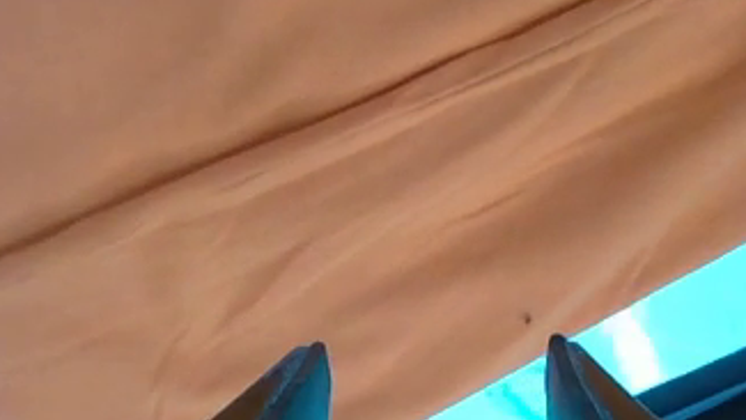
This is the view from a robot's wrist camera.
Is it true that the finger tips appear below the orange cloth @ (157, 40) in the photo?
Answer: Yep
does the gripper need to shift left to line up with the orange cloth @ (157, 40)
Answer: Yep
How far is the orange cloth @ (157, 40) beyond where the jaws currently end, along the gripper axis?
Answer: 10.1 cm
